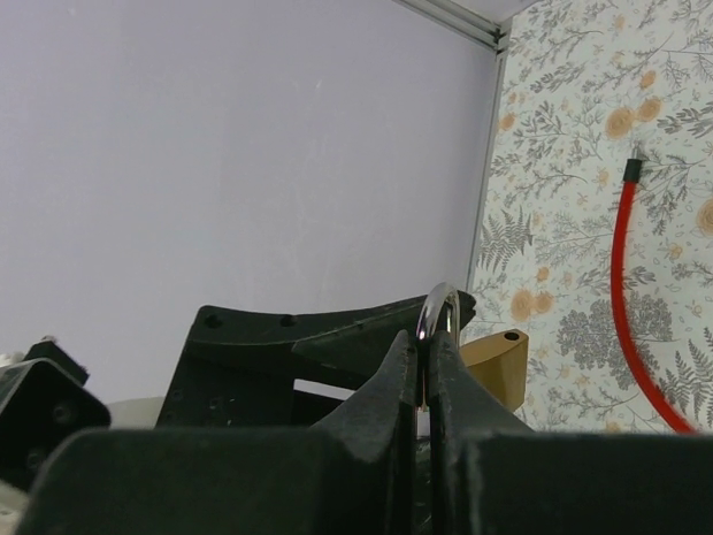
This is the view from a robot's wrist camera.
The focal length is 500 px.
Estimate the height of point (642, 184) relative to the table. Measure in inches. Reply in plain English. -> It's 0 inches up.
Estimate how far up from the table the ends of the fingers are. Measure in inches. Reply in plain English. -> The tips are 16 inches up.
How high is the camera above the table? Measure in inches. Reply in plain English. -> It's 19 inches up.
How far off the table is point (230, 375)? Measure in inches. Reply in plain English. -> It's 17 inches up.
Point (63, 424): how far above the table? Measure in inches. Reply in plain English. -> Its height is 19 inches.
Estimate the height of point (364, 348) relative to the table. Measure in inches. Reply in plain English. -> Its height is 15 inches.
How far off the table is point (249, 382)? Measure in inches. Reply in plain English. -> It's 17 inches up.
